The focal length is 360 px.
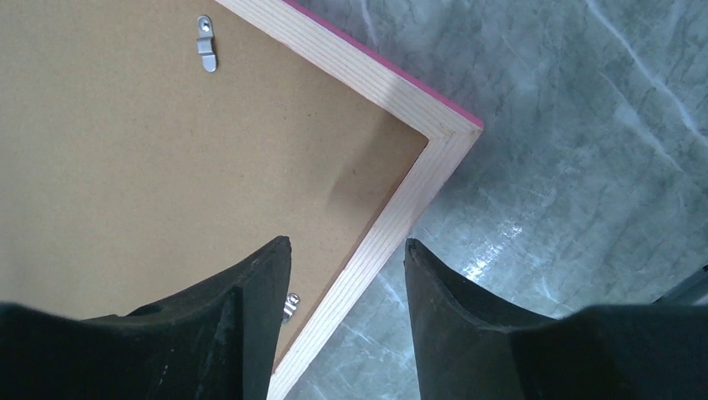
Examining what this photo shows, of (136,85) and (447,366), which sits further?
(136,85)

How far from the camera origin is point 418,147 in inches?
6.08

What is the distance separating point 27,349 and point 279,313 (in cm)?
9.6

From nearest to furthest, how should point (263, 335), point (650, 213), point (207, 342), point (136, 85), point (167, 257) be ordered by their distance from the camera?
1. point (207, 342)
2. point (263, 335)
3. point (650, 213)
4. point (136, 85)
5. point (167, 257)

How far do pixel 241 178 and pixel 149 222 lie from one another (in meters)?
0.08

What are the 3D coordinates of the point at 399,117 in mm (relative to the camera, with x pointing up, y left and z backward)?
(32, -16, -145)

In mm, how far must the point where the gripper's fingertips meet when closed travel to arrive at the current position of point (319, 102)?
64

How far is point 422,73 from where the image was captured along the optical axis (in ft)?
0.50

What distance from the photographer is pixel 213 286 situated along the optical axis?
3.60 inches

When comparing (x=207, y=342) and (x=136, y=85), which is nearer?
(x=207, y=342)

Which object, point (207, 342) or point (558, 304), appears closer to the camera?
point (207, 342)

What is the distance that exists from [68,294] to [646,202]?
1.205 feet

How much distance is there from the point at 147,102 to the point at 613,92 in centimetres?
21.4

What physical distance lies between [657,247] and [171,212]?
0.789 ft

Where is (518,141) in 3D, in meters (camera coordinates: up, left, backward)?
(0.024, -0.065, -0.149)

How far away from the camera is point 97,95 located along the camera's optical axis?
198mm

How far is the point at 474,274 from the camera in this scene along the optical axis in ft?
0.57

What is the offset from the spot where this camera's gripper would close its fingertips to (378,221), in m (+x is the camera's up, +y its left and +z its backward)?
(0.008, -0.014, -0.018)

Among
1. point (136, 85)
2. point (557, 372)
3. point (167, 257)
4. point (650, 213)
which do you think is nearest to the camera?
point (557, 372)

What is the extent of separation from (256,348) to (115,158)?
171 mm

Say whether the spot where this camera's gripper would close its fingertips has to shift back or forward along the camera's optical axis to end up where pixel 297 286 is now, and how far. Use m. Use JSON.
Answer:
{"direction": "forward", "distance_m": 0.049}

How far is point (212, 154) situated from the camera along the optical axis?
0.615 feet

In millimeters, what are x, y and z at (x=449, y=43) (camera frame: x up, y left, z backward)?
(62, -36, -145)

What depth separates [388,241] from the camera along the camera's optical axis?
16.8 cm

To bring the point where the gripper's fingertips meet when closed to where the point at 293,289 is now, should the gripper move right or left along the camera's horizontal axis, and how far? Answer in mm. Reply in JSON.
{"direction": "left", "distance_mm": 31}

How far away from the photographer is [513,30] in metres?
0.14

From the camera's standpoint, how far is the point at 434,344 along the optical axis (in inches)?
3.36
